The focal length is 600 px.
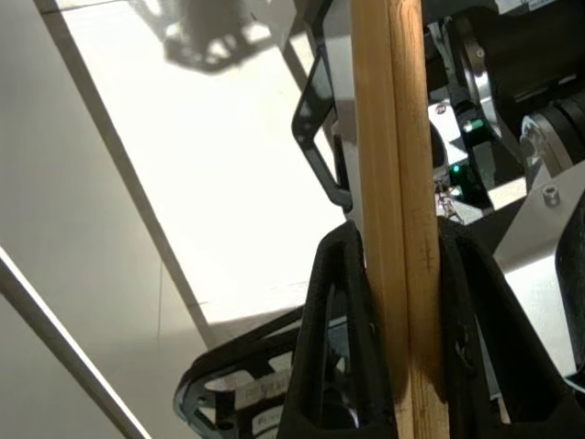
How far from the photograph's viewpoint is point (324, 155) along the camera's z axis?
0.70 meters

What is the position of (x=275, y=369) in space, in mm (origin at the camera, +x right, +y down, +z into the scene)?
(-12, 104, 411)

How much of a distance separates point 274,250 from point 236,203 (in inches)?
5.07

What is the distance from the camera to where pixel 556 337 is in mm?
383

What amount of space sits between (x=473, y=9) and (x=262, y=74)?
335mm

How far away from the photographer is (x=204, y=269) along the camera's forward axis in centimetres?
111.0

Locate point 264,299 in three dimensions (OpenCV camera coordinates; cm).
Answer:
(-5.5, 16.0, 118.0)

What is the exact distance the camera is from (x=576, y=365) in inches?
16.52

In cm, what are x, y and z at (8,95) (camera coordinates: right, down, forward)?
(-26.0, -11.2, 59.1)

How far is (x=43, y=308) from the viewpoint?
1.785ft

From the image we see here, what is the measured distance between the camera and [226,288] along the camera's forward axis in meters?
1.15

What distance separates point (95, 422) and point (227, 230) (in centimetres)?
50.7

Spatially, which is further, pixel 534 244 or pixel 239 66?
pixel 239 66

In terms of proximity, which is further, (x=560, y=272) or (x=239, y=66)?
(x=239, y=66)

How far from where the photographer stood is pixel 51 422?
20.07 inches

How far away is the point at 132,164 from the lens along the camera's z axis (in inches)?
37.32

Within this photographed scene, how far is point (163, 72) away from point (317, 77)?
0.30 metres

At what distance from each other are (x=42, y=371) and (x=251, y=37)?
0.51 metres

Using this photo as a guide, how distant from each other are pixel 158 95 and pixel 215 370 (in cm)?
55.3

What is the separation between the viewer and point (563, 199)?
363mm
